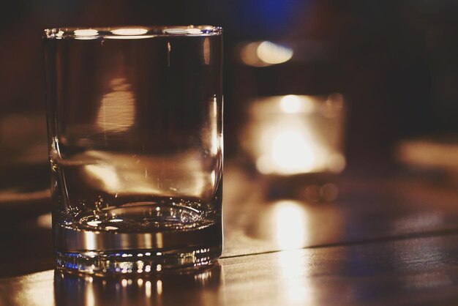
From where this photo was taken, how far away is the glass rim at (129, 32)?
That's 20.8 inches.

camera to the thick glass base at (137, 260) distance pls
Maybe 20.7 inches.

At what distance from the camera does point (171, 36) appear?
20.9 inches or so.

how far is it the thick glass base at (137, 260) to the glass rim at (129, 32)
Approximately 3.8 inches.

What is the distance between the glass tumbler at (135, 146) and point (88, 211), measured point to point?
1.4 inches or so.

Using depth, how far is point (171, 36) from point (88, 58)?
I get 1.4 inches.

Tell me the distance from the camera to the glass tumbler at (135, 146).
Maybe 21.0 inches.

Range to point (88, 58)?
Somewhere near 20.9 inches.

